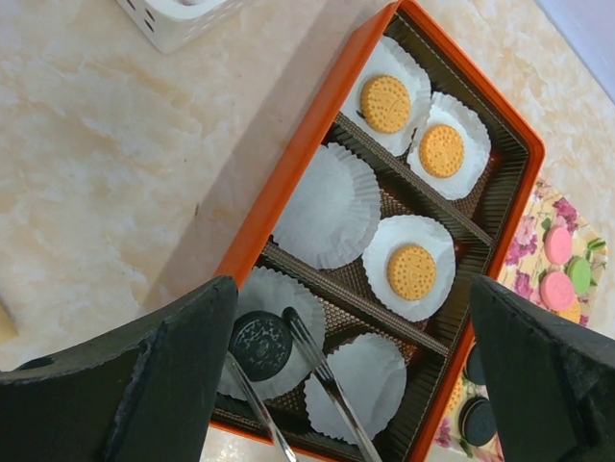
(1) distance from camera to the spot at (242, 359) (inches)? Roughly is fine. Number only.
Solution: 11
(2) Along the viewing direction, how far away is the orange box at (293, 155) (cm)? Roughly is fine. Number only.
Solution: 29
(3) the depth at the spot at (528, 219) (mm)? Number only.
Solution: 437
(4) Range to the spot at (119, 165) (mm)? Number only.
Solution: 278
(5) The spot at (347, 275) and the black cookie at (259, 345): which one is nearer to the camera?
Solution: black cookie at (259, 345)
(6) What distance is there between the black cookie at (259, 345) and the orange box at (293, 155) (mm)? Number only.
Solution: 131
